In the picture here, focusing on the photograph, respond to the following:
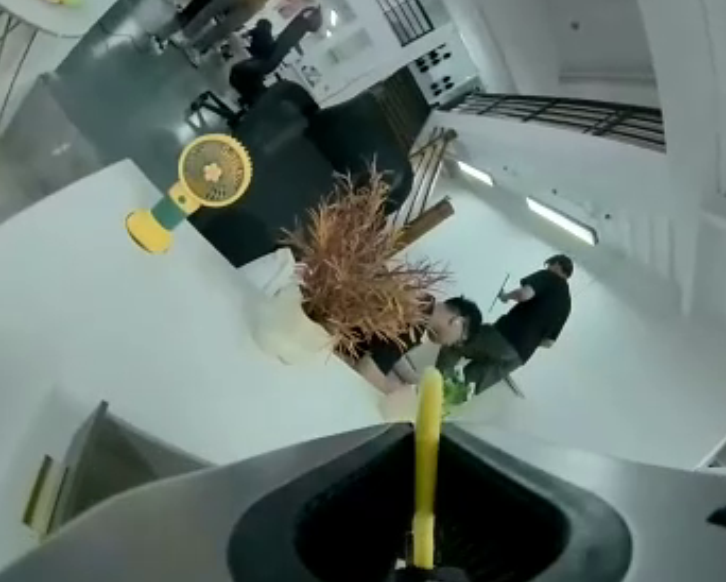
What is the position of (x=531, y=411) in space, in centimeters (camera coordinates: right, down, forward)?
(141.5, 107.2, 245.6)

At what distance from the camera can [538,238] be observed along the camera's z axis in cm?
353.6

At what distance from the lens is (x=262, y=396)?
14.71 inches

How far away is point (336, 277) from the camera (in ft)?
1.206

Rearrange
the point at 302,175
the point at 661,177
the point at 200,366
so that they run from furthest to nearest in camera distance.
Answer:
the point at 661,177
the point at 302,175
the point at 200,366

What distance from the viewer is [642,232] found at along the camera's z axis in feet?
7.231

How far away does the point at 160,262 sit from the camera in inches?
13.86

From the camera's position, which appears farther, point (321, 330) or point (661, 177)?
point (661, 177)

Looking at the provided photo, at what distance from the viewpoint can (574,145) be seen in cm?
237.7

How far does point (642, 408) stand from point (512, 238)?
2.542 m

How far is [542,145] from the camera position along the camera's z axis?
283.0 cm

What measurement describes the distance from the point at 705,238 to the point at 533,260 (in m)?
2.034

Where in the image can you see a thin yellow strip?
[425,451]

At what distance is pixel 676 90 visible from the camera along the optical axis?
0.964 m

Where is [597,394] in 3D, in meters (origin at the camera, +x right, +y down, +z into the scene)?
(1.882, 0.899, 2.157)

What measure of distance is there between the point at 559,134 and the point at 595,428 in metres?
2.679

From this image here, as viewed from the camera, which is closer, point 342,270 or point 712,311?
point 342,270

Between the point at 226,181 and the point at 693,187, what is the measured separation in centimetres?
232.9
